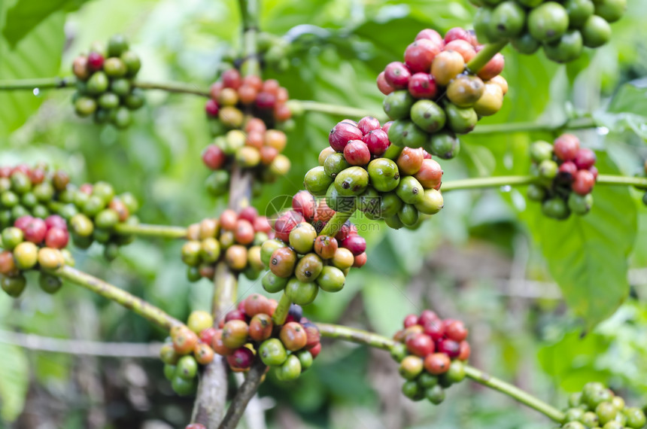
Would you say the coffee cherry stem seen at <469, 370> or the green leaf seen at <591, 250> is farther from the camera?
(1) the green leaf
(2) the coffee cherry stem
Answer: (1) the green leaf
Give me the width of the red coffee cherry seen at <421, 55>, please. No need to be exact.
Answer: 13 millimeters
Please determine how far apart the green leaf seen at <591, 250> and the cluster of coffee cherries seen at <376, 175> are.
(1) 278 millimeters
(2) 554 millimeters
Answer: (1) 278 millimeters
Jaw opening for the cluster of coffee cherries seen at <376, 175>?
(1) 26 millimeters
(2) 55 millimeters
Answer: (2) 55 millimeters
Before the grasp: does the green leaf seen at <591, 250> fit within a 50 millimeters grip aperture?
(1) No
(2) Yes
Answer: (1) No
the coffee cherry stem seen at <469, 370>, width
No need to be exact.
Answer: 5 millimeters
